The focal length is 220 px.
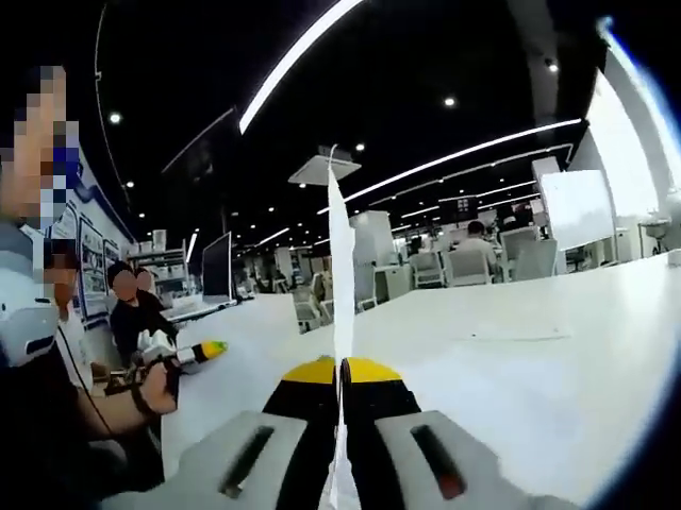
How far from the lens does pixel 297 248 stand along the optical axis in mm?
5372

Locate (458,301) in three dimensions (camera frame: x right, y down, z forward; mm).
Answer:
(440, 162, 748)

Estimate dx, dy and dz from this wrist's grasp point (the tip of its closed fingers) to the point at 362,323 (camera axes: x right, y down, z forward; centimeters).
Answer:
(6.2, 16.7, 60.8)

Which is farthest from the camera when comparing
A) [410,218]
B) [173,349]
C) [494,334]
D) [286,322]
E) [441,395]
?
[410,218]

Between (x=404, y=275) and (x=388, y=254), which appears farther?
(x=388, y=254)

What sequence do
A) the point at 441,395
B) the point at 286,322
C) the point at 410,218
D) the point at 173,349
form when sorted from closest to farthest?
the point at 441,395, the point at 173,349, the point at 286,322, the point at 410,218

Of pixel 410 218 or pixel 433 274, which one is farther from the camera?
pixel 410 218

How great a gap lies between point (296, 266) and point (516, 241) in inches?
183.29

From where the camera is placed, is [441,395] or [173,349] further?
[173,349]

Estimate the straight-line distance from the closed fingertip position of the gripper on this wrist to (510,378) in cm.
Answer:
28.3

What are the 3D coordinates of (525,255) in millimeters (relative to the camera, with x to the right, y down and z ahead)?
(1066, -15, 971)

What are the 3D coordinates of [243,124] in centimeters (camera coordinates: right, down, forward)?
(-101.4, -138.8, 186.4)

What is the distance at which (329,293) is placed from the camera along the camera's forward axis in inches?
108.13

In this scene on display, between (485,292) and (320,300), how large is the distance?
82.10 inches

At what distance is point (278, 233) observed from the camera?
211.99 inches

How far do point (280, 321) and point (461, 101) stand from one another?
3.603m

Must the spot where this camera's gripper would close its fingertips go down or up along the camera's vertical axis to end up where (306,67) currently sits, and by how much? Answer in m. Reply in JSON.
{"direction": "up", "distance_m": 1.988}

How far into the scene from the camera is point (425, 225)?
18.192 ft

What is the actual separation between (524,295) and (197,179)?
4.268 ft

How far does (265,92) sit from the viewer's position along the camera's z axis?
4.951 ft

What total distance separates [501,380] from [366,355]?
11.76 inches

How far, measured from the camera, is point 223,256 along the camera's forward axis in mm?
751

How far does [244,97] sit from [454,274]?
310.0 centimetres

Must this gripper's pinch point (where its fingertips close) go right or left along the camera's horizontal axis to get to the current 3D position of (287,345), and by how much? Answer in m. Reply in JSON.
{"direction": "left", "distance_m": 0.167}

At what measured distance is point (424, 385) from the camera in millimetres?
292

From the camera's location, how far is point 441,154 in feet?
12.418

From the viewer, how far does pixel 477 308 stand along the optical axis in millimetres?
597
